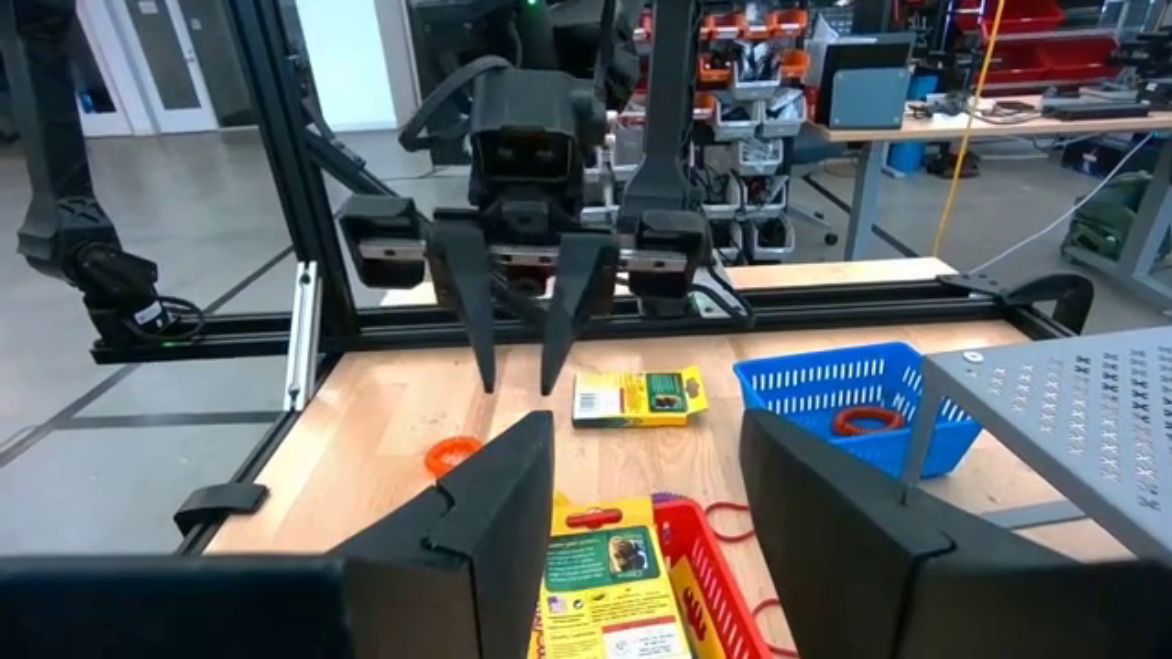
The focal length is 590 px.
What's the camera depth reading for the blue basket at 815,383? In mm, please. Format: JSON

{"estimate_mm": 491}

What would a ruler say the yellow crayon box at 619,399 is, lengthwise? In mm, please. Format: JSON

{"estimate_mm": 116}

Find the distance between the yellow crayon box at 619,399 and the camera. In mm, please. Format: JSON

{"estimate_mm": 527}

How far away from the viewer does the red basket at 685,533 sit? In mm, please. Format: JSON

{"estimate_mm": 343}

